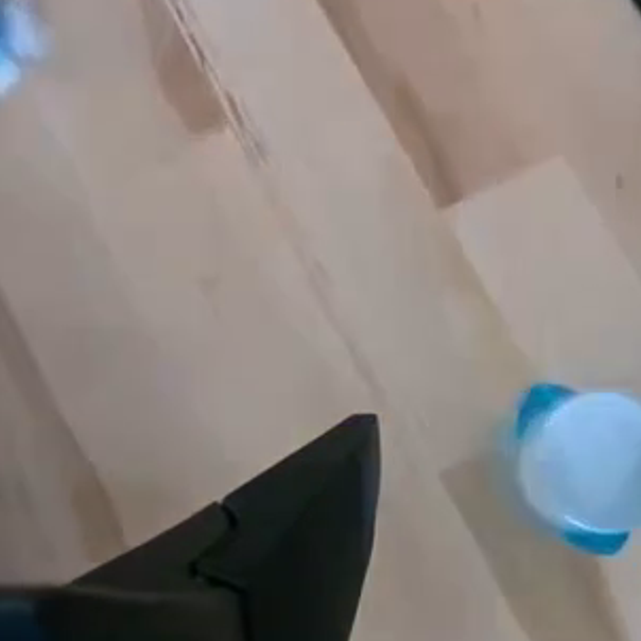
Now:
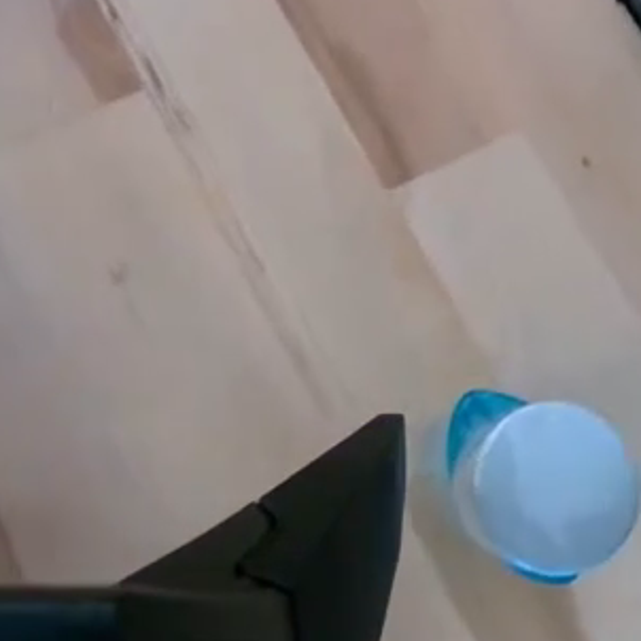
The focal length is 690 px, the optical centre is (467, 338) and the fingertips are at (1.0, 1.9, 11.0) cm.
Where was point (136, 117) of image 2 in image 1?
[221, 150]
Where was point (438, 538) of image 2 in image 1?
[485, 509]
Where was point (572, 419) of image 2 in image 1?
[618, 407]
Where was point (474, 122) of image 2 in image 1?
[516, 146]
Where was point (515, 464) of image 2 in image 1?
[567, 444]
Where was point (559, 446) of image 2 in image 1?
[607, 429]
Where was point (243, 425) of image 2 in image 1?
[309, 416]
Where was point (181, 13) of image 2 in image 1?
[260, 57]
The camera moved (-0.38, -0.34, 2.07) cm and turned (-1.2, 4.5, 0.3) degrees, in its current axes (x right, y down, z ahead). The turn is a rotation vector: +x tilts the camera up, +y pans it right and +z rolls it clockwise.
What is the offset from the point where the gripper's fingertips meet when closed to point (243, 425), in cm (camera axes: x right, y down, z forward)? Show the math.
Same point in image 1: (309, 416)
Lens distortion: small
Without the rotation = (309, 416) rotated by (1.2, -4.5, -0.3) degrees = (252, 404)
Parallax in y = 404 - 425 = -21 px
Pixels from centre = 404 - 338 = 66 px
Depth = (focal length * move down - pixels from centre * move ahead) / parallax = (690 * (-0.34) - 66 * 2.07) / (-21) = (-234.6 - 136.62) / (-21) = -371.22 / (-21) = 17.7 cm
Right of the camera = (x - centre x) * depth / focal length = (243 - 467) * 17.7 / 690 = -5.7 cm
Down from the camera = (y - centre y) * depth / focal length = (425 - 338) * 17.7 / 690 = 2.2 cm
Offset = (right, down, depth) - fingertips = (-5.7, 2.2, 17.7) - (1.0, 1.9, 11.0) = (-6.7, 0.3, 6.7) cm
Would the fingertips close on that exact spot? no
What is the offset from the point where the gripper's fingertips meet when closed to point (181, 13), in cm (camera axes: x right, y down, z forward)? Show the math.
Same point in image 1: (260, 57)
Lens distortion: small
Without the rotation = (260, 57) rotated by (1.2, -4.5, -0.3) degrees = (196, 33)
Parallax in y = 33 - 13 = 20 px
Pixels from centre = 33 - 338 = -305 px
Depth = (focal length * move down - pixels from centre * move ahead) / parallax = (690 * (-0.34) - (-305) * 2.07) / 20 = (-234.6 - (-631.35)) / 20 = 396.75 / 20 = 19.8 cm
Right of the camera = (x - centre x) * depth / focal length = (181 - 467) * 19.8 / 690 = -8.2 cm
Down from the camera = (y - centre y) * depth / focal length = (13 - 338) * 19.8 / 690 = -9.3 cm
Offset = (right, down, depth) - fingertips = (-8.2, -9.3, 19.8) - (1.0, 1.9, 11.0) = (-9.2, -11.2, 8.8) cm
Would the fingertips close on that exact spot? no
